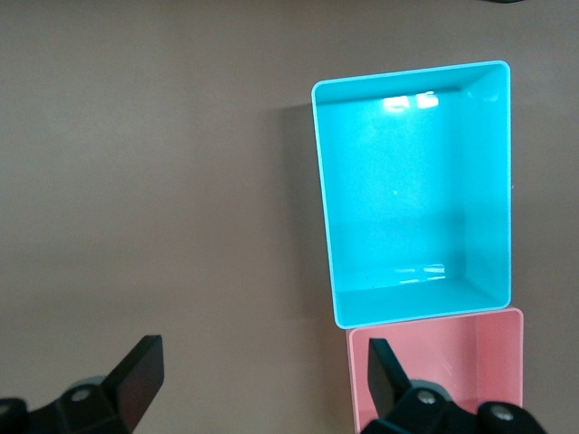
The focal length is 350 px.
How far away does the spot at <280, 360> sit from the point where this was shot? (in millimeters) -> ~584 millimeters
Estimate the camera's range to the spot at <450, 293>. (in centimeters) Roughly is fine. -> ~52 centimeters
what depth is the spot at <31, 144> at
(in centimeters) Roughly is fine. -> ~51 centimeters
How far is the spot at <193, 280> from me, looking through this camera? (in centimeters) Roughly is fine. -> ~56 centimeters
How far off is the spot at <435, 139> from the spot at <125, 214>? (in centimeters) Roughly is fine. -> ~49 centimeters
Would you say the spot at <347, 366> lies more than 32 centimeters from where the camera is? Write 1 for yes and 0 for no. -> 1
